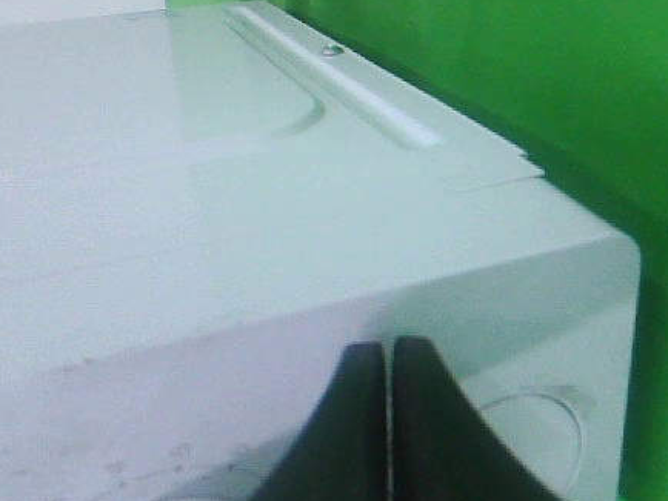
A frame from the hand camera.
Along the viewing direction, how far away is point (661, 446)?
16.8 centimeters
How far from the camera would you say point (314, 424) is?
9.1 centimeters
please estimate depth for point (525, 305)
13.8 centimeters
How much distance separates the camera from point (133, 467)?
12.4 centimeters
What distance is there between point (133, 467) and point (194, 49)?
19.6 centimeters
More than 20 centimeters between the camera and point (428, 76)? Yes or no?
Yes
